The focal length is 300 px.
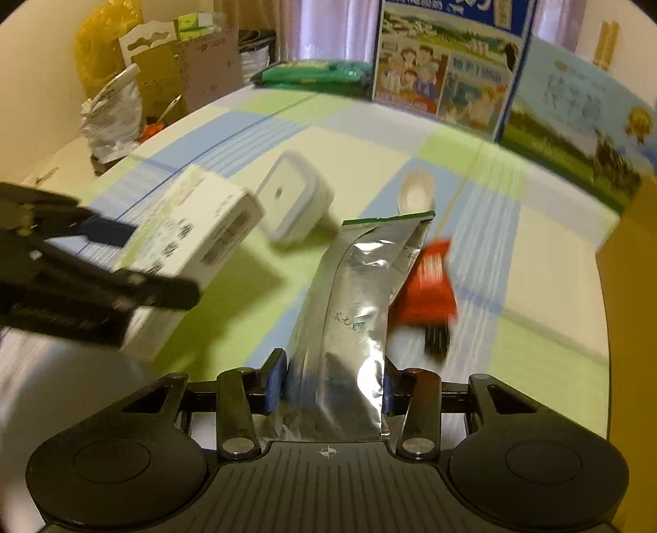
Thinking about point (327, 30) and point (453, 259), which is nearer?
point (453, 259)

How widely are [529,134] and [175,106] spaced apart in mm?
1085

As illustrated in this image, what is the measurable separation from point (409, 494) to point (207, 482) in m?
0.035

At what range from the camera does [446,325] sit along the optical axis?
7.37 inches

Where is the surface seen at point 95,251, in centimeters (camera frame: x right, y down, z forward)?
(-22.6, -3.2, 23.8)

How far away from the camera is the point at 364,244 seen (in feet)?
0.436

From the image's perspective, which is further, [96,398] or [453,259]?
[453,259]

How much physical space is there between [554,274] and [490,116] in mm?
277

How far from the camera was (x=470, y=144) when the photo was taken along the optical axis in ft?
1.264

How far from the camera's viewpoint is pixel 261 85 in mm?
478

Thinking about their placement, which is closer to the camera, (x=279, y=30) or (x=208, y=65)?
(x=208, y=65)

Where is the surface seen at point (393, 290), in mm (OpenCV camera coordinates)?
(25, 3, 113)

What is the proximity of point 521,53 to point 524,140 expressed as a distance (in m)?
0.138

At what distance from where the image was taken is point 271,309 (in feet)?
0.694

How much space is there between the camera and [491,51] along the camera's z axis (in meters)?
0.292

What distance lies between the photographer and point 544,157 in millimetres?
358

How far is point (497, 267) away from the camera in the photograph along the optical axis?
0.796 ft
